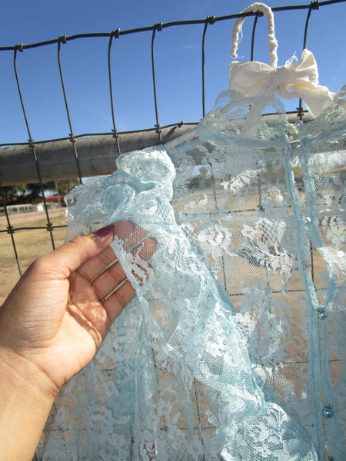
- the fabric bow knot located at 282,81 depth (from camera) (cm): 33
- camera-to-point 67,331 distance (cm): 33
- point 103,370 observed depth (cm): 35
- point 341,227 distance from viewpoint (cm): 33
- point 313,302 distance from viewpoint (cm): 32
